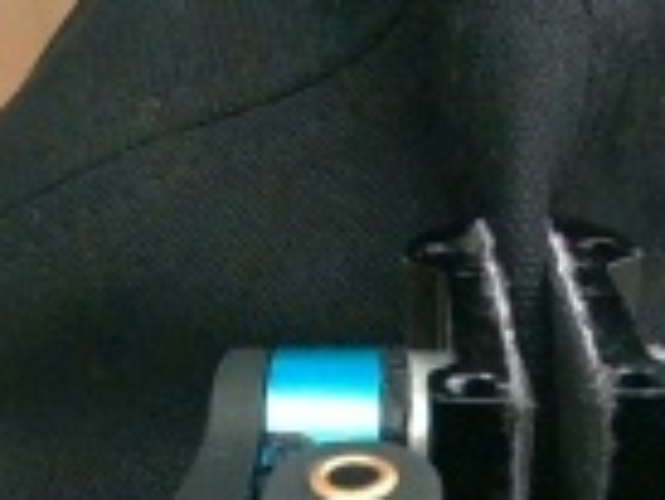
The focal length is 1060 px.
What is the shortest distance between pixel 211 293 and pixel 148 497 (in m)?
0.023

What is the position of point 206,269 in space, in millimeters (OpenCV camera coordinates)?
(-13, 2, 114)

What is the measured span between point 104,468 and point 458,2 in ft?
0.211

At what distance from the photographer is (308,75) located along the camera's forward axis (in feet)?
0.393

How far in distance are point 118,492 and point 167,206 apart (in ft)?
0.102

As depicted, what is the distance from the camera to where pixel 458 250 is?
0.340ft

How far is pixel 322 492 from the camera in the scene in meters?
0.070

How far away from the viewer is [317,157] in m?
0.117

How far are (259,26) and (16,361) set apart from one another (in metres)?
0.046

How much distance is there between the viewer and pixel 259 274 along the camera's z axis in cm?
11.4

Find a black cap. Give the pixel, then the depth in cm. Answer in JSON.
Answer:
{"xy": [172, 322], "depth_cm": 11.4}

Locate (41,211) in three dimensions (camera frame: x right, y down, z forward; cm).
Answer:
(-3.1, -0.4, 11.5)

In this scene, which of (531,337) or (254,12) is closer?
(531,337)

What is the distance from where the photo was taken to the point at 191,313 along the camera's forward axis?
114 mm

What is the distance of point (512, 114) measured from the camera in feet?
0.360

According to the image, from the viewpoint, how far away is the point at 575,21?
0.118 metres
